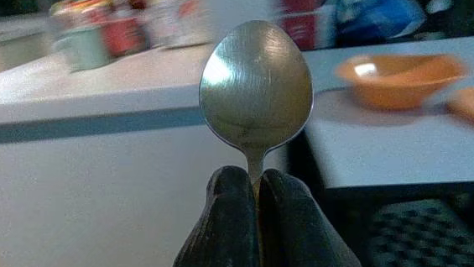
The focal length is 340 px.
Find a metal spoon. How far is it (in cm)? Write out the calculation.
Location: (256, 86)
Opposite edges: (219, 44), (293, 136)
Size in the image = sqrt((293 - 219)^2 + (136 - 44)^2) = 118 px
Real size: about 4.4 cm
Distance = focal length * real size / size in the image = 340 * 4.4 / 118 = 12.7 cm
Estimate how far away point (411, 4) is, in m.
1.031
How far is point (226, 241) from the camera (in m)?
0.064
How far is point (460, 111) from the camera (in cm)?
48.2
